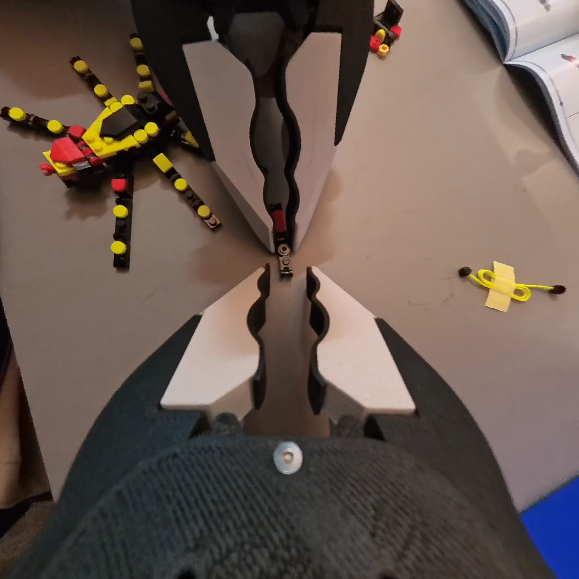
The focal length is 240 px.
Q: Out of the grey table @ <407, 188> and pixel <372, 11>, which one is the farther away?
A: grey table @ <407, 188>
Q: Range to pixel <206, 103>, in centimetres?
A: 10.4
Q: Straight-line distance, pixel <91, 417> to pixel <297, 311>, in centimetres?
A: 13.7
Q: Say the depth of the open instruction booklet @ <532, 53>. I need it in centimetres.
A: 20.6
